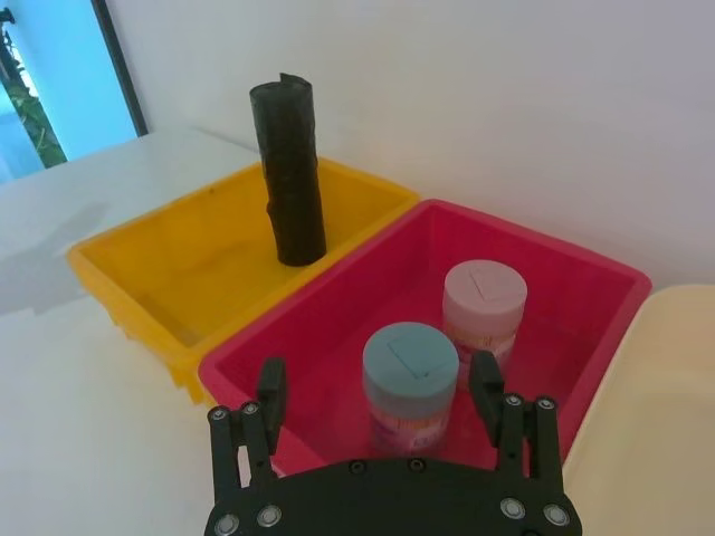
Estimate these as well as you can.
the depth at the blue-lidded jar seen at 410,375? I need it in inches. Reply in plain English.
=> By my estimate, the blue-lidded jar seen at 410,375 is 8.4 inches from the camera.
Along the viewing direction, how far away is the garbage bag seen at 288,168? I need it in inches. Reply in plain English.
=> The photo places the garbage bag seen at 288,168 at a depth of 13.6 inches.
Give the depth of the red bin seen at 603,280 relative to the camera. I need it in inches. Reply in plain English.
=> The red bin seen at 603,280 appears at a camera distance of 11.5 inches.
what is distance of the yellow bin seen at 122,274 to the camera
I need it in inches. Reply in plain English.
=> The photo places the yellow bin seen at 122,274 at a depth of 14.5 inches.
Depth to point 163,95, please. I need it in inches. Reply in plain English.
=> The distance between the lens and point 163,95 is 27.9 inches.
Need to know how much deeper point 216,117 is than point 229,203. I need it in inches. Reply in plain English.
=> The depth of point 216,117 exceeds that of point 229,203 by 8.9 inches.
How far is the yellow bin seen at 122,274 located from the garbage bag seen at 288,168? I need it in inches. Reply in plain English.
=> The actual distance between the yellow bin seen at 122,274 and the garbage bag seen at 288,168 is close to 6.6 inches.
